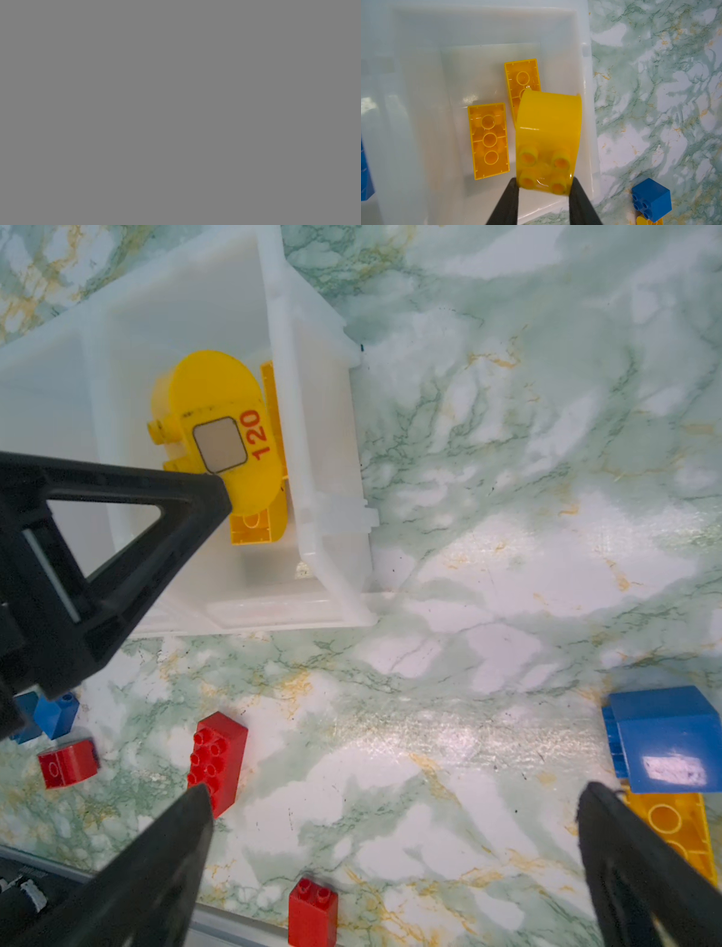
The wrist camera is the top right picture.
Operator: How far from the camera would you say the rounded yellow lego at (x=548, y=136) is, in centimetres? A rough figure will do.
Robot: 8
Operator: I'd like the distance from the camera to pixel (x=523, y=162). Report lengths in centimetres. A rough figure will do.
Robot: 8
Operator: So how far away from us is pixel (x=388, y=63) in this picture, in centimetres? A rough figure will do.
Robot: 7
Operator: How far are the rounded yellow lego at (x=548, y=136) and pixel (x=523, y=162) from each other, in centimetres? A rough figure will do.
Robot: 2
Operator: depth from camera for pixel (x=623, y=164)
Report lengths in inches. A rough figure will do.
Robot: 9
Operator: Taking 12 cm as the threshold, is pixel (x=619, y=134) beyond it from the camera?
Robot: yes
